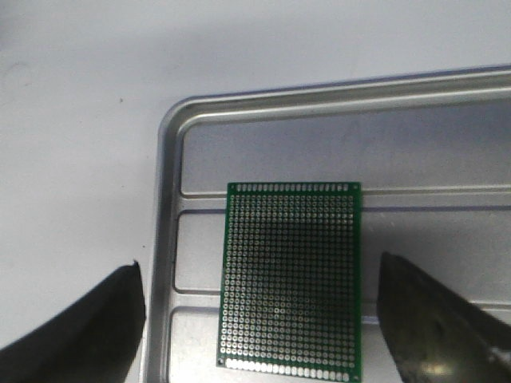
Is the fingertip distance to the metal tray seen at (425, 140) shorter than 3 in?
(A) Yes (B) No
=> (B) No
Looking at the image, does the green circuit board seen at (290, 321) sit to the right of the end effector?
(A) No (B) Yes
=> (B) Yes
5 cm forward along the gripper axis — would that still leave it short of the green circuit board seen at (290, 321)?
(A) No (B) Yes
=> (A) No
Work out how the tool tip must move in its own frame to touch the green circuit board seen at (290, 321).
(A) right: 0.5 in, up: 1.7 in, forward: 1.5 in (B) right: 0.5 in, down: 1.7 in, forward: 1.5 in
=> (B) right: 0.5 in, down: 1.7 in, forward: 1.5 in
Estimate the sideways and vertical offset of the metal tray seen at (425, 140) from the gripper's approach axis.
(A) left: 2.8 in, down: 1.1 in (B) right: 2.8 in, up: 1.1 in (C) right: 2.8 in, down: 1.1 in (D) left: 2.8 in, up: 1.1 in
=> (B) right: 2.8 in, up: 1.1 in
